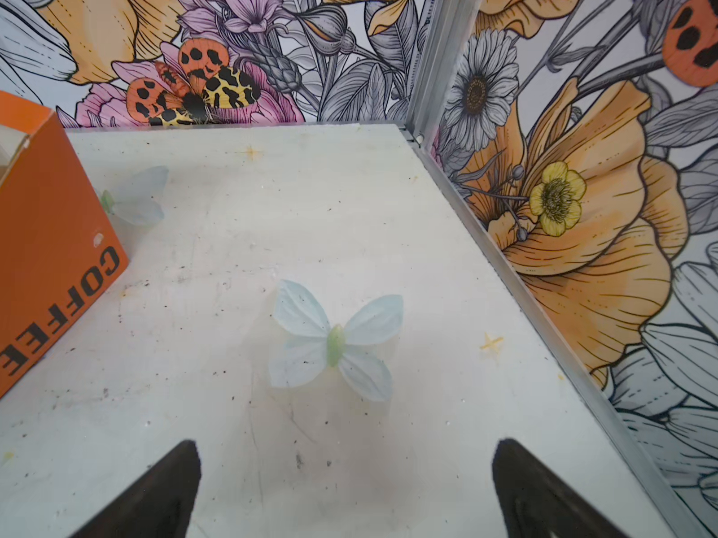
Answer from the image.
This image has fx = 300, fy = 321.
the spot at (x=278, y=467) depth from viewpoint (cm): 16.7
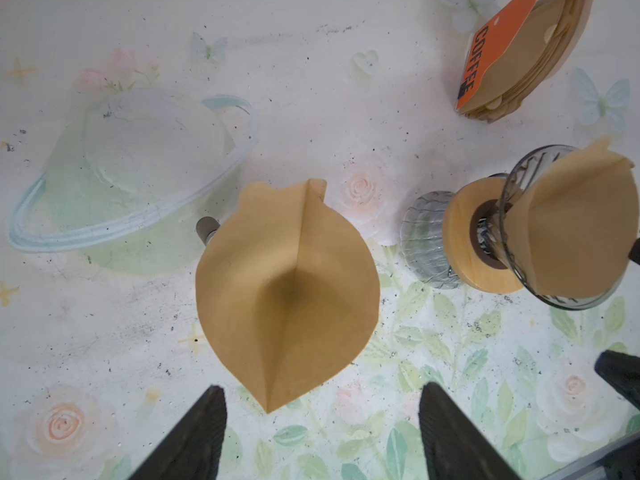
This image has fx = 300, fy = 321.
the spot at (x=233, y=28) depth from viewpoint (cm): 36.2
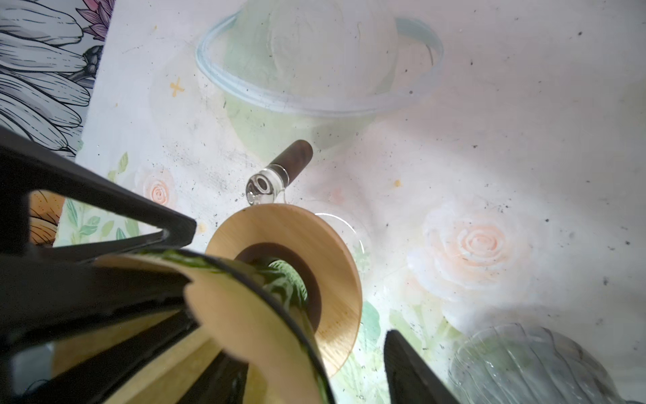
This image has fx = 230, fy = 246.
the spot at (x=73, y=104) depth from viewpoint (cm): 37.9
